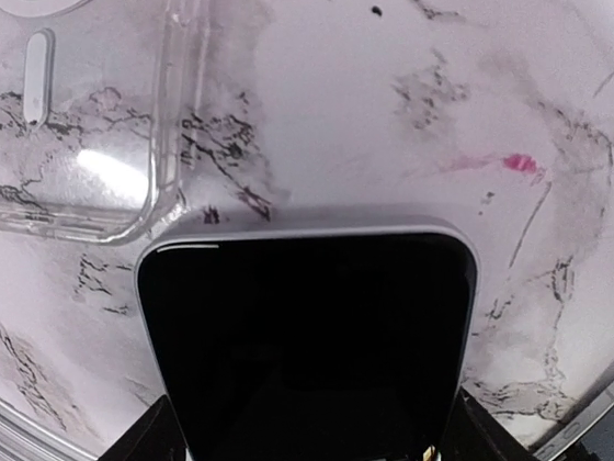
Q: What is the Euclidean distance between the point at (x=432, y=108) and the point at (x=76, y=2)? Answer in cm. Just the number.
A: 8.1
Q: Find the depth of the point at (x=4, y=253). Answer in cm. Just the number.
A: 7.9
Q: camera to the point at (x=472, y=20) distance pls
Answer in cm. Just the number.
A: 6.5
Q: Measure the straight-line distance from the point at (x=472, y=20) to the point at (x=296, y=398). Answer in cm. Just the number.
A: 9.3
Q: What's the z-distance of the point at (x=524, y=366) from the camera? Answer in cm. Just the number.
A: 9.3
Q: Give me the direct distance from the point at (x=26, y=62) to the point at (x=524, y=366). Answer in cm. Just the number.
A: 15.3
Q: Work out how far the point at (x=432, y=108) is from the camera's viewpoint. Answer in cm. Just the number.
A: 7.1
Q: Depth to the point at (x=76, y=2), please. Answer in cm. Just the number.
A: 6.2
